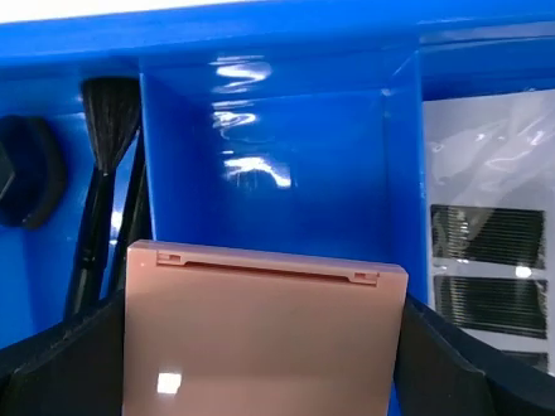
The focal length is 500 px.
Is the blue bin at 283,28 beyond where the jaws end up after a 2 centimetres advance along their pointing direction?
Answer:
yes
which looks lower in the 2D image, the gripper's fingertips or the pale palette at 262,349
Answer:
the pale palette at 262,349
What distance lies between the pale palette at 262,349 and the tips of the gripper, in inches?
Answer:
0.8 inches
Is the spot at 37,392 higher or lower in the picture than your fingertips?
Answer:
lower
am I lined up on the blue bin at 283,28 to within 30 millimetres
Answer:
no
